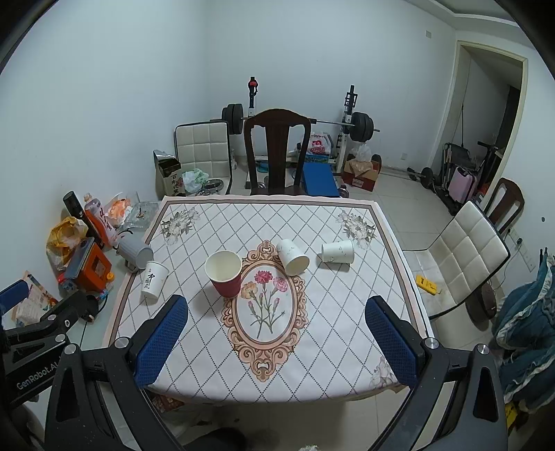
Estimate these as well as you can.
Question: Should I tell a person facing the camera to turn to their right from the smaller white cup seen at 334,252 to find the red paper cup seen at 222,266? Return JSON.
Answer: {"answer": "yes"}

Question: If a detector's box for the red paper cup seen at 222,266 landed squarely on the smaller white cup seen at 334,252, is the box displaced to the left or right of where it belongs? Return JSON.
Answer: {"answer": "right"}

